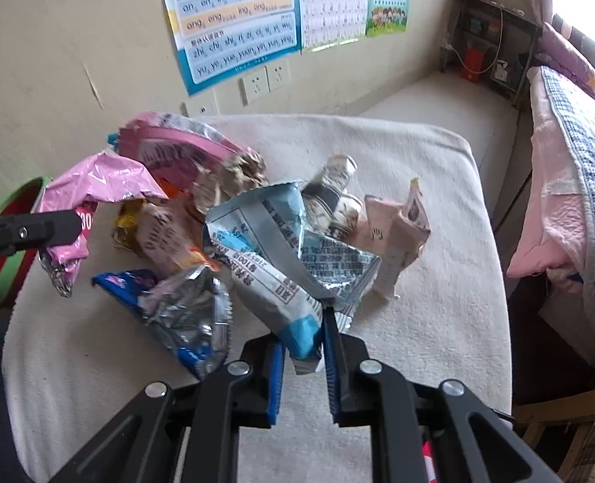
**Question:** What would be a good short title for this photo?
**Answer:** Gripper Tidying Up Crumpled Wrappers

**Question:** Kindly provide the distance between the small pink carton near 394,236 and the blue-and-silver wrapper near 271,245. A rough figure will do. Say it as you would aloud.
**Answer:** eighty-eight millimetres

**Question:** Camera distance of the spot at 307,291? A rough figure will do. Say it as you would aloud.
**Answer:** one hundred five millimetres

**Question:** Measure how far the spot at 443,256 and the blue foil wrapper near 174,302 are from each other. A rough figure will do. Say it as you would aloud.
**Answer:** two hundred fifteen millimetres

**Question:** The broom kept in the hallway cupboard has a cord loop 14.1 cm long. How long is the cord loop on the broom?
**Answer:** The cord loop on the broom is 14.1 cm long.

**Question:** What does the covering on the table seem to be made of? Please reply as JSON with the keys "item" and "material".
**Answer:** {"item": "table covering", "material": "fabric"}

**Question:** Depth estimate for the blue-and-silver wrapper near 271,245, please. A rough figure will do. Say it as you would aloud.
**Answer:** one hundred four millimetres

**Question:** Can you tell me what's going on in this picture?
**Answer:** A black gripper is reaching into a pile of crumpled wrappers and packaging on a cloth-covered table in a room with a bed.

